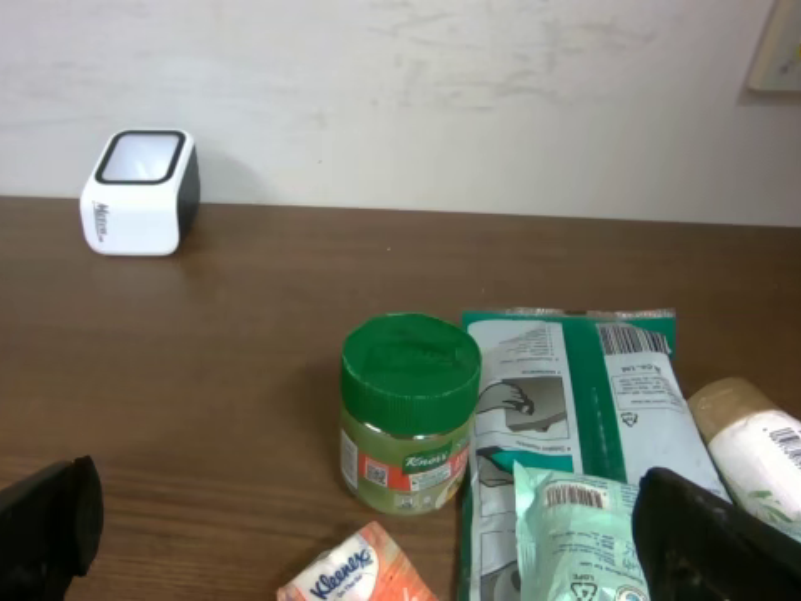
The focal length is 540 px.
How far apart are the jaw tips and the green-lidded jar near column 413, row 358 (cm)? Roughly is fine. Tell me briefly. Answer: 16 cm from the fingertips.
